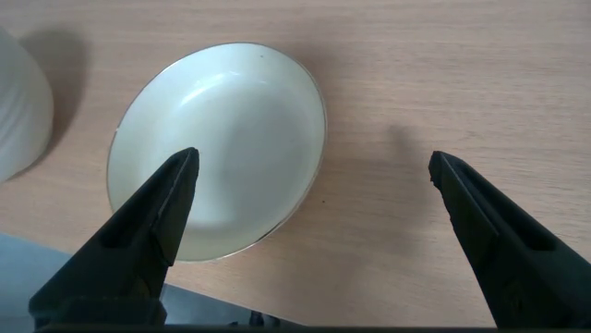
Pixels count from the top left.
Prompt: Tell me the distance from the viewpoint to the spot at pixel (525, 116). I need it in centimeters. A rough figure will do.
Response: The depth of the spot at pixel (525, 116) is 18 centimeters.

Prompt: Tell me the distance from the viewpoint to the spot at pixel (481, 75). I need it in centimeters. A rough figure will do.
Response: The depth of the spot at pixel (481, 75) is 19 centimeters.

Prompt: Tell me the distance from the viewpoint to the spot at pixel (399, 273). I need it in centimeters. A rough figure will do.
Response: The depth of the spot at pixel (399, 273) is 17 centimeters.

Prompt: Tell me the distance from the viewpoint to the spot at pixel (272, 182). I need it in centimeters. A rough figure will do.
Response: The depth of the spot at pixel (272, 182) is 20 centimeters.

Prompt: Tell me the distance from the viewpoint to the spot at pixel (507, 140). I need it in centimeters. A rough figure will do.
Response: The depth of the spot at pixel (507, 140) is 18 centimeters.

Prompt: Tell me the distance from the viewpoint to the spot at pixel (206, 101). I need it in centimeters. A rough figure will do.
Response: The depth of the spot at pixel (206, 101) is 23 centimeters.

